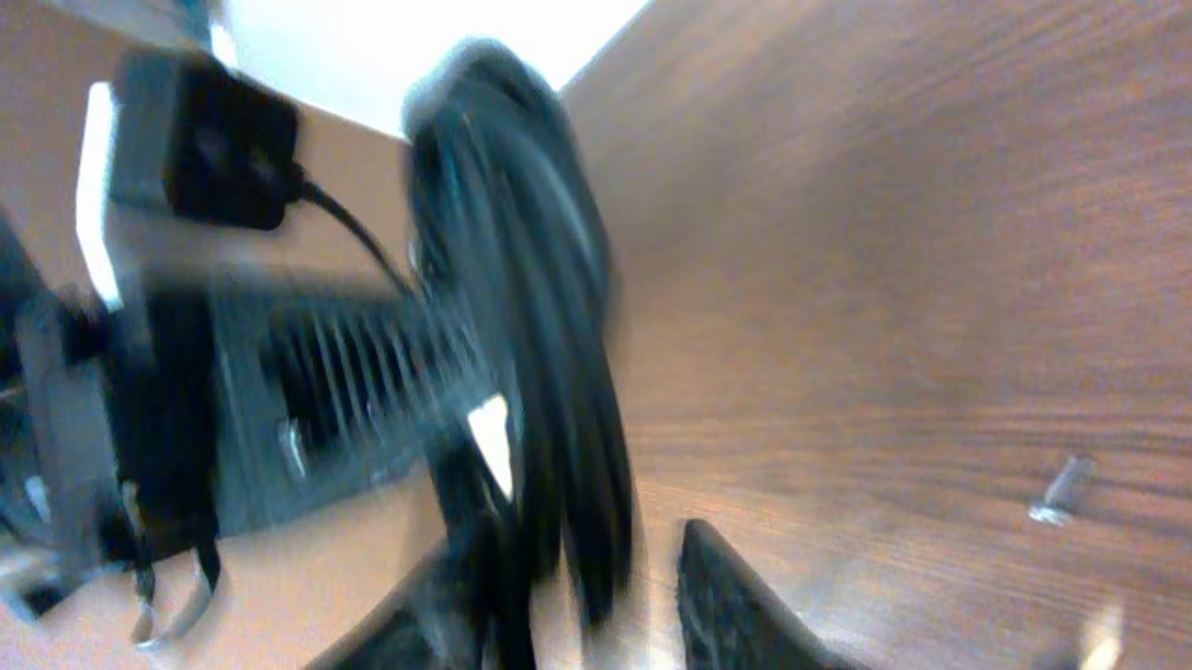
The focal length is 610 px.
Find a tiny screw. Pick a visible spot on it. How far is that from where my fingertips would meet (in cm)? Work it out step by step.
Where the fingertips would meet: pixel (589, 554), depth ~ 9.5 cm
Tiny screw: pixel (1053, 509), depth ~ 19.1 cm
Ahead = object depth - fingertip depth = 19.1 - 9.5 = 9.6 cm
Right of the fingertips ~ 14.7 cm
Down from the fingertips ~ 2.1 cm
Distance = sqrt(ahead**2 + right**2 + down**2) = sqrt(9.6**2 + 14.7**2 + 2.1**2) = 17.7 cm
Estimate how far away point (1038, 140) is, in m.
0.221
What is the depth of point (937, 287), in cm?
24.2
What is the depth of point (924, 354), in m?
0.240
